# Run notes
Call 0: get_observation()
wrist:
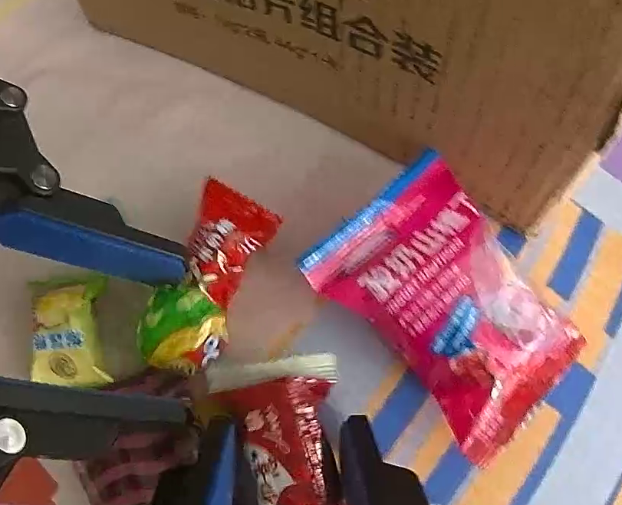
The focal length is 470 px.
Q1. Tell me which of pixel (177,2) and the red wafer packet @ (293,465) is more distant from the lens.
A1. pixel (177,2)

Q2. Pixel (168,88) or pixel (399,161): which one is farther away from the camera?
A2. pixel (168,88)

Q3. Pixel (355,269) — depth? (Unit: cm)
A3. 12.1 cm

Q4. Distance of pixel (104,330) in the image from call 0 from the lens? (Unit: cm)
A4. 14.1 cm

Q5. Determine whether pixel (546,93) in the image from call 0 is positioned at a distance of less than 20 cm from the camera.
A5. yes

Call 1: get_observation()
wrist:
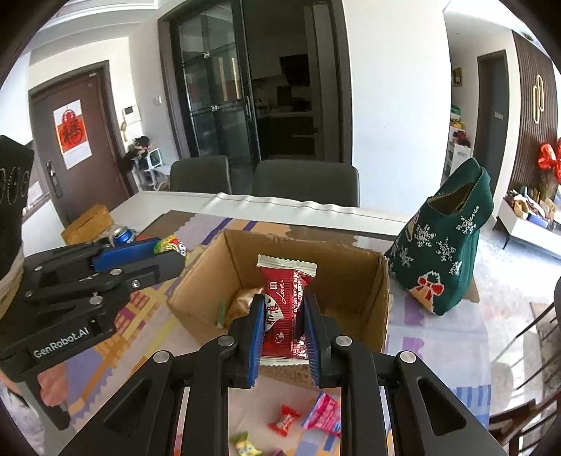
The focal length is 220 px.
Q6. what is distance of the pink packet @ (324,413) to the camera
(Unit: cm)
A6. 20.3 cm

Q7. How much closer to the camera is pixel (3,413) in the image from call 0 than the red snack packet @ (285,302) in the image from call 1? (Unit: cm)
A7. 3.3 cm

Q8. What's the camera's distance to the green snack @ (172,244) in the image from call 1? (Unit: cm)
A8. 13.7 cm

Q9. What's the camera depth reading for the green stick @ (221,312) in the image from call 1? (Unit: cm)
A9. 32.8 cm

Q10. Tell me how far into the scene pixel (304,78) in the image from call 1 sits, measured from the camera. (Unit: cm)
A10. 267.1 cm

